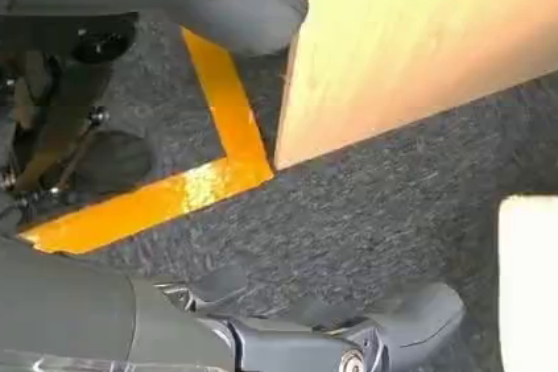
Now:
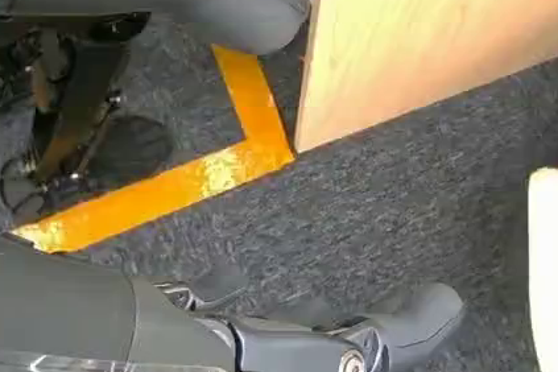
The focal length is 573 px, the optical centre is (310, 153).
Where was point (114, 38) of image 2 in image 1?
[97, 58]
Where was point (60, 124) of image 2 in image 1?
[41, 138]
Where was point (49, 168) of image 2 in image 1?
[29, 181]
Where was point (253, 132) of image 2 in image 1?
[233, 149]
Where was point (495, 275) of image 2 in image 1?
[468, 292]
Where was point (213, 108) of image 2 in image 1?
[194, 124]
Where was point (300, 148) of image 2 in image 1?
[279, 165]
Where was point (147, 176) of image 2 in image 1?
[127, 190]
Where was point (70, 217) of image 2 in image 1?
[48, 230]
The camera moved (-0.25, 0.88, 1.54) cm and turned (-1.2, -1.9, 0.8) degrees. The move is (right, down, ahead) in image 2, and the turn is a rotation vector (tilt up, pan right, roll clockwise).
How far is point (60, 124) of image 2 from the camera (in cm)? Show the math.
In image 1: (41, 138)
Lens distortion: small
With the camera's turn undone = (41, 138) rotated by (1.2, 1.9, -0.8) degrees = (63, 130)
Disparity in y = 130 - 124 = 6 px, too small to triangulate
Estimated depth ≈ 61.3 cm
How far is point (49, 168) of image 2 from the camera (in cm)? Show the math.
In image 1: (29, 181)
Lens distortion: small
With the camera's turn undone = (29, 181) rotated by (1.2, 1.9, -0.8) degrees = (53, 172)
Disparity in x = 53 - 49 = 4 px, too small to triangulate
Estimated depth ≈ 71.1 cm
